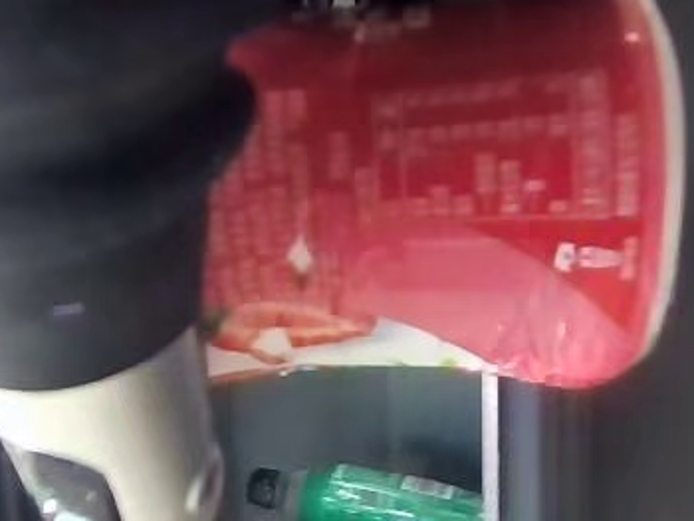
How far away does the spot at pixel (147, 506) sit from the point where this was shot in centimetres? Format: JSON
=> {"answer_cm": 8.9}
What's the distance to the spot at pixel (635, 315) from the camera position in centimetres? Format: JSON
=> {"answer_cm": 8.7}
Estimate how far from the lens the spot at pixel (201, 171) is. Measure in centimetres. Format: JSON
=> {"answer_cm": 5.9}
